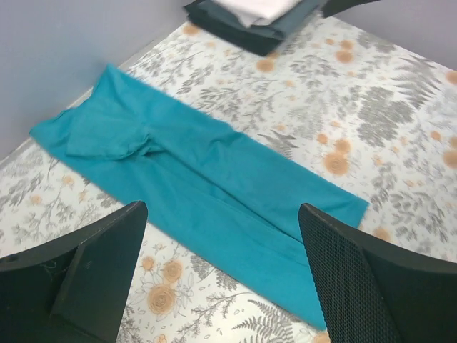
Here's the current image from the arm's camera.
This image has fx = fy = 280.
How far must the arm move sideways so the gripper is aligned with the teal fabric at (218, 191)?
0.8 cm left.
what's the forward distance to the teal fabric at (218, 191) from the fingertips along the tool axis
19.6 cm.
